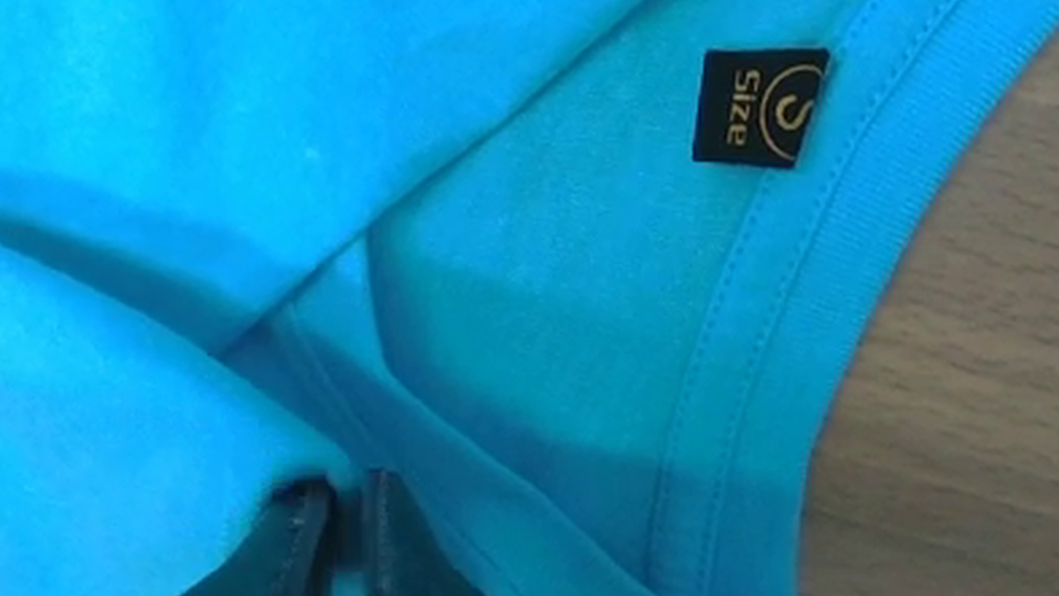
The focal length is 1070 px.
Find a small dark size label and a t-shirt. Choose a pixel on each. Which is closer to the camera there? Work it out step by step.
Small dark size label: at (761, 93), depth ≈ 14.9 cm
T-shirt: at (84, 128), depth ≈ 17.7 cm
Compare the depths: 14.9 < 17.7
Answer: small dark size label
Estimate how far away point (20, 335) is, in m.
0.17
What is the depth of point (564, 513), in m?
0.17
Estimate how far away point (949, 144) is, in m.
0.15
